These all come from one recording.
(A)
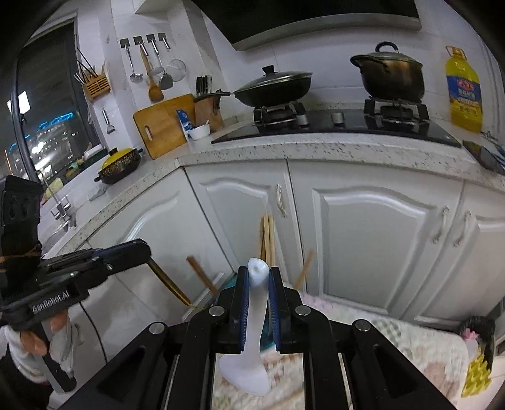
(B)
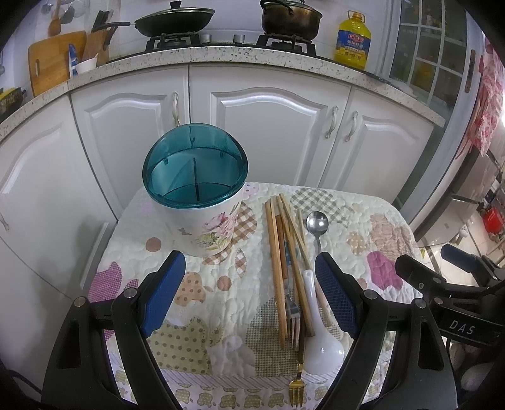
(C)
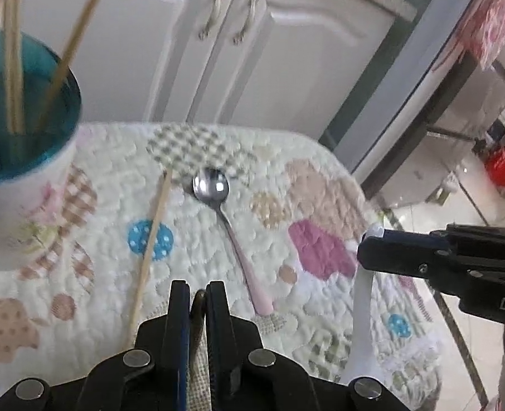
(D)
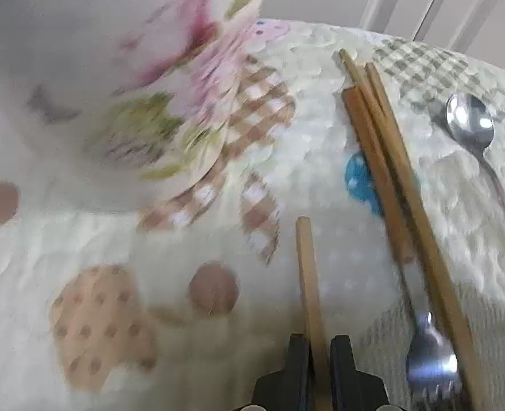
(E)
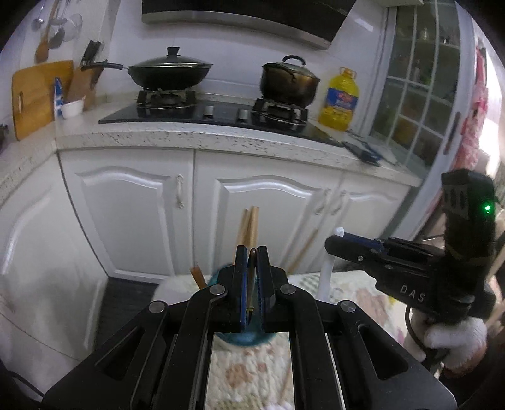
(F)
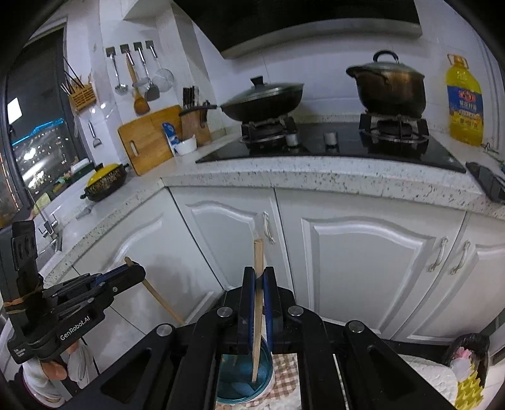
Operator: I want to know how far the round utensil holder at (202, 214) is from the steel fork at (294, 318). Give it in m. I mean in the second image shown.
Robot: 0.164
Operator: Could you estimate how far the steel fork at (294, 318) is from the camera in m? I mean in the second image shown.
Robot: 0.204
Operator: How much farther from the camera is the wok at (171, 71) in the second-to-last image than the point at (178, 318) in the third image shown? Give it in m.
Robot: 0.368
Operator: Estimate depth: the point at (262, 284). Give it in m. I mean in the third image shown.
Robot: 0.307
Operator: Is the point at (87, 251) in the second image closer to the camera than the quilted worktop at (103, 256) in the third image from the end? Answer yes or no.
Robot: no
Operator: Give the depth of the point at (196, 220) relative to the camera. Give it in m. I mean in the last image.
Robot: 0.721
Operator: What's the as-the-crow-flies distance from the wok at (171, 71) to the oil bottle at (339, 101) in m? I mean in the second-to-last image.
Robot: 0.770
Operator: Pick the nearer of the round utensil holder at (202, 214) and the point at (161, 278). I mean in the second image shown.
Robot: point at (161, 278)
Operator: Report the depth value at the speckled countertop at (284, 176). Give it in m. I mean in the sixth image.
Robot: 0.375
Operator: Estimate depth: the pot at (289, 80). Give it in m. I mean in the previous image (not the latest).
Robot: 0.545
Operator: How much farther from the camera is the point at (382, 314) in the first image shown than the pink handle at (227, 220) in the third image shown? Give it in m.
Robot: 0.264
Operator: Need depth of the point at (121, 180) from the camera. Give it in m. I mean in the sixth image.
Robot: 0.771
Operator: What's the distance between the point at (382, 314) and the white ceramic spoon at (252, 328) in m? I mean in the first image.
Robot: 0.764
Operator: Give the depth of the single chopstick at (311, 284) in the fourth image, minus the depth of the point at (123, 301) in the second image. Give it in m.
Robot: 0.070
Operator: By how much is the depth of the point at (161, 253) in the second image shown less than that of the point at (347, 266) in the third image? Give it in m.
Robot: 0.115
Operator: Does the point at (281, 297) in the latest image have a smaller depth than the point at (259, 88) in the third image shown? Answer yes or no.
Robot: yes
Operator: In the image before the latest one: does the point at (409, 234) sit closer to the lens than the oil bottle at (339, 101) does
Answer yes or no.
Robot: yes
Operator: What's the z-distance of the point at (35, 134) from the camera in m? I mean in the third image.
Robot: 0.178
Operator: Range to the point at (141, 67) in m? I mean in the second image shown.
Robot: 0.346
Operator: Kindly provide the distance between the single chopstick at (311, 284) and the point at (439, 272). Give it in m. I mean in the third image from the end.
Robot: 0.057
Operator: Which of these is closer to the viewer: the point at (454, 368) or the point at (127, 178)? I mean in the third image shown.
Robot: point at (127, 178)
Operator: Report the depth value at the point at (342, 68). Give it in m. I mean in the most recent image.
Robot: 0.555
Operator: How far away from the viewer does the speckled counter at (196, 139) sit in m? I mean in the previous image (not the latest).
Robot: 0.409
